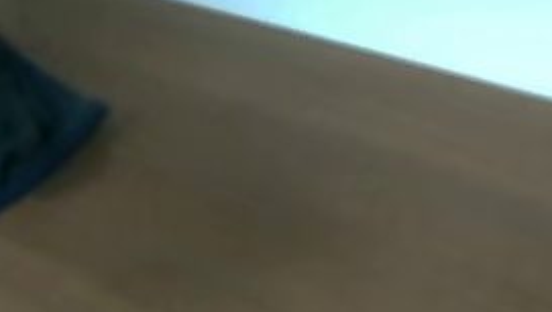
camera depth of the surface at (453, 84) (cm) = 77.5
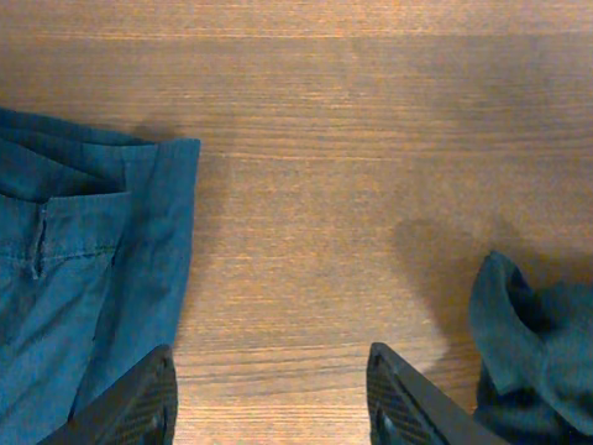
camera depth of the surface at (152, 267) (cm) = 25.6
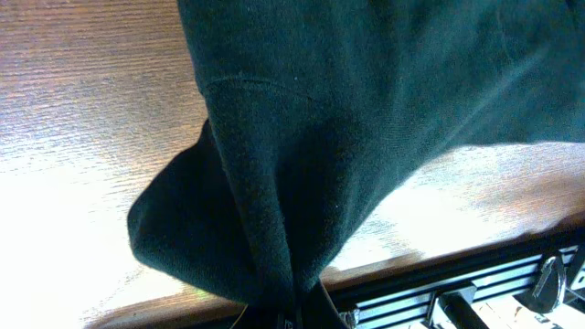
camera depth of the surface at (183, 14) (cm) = 15.0
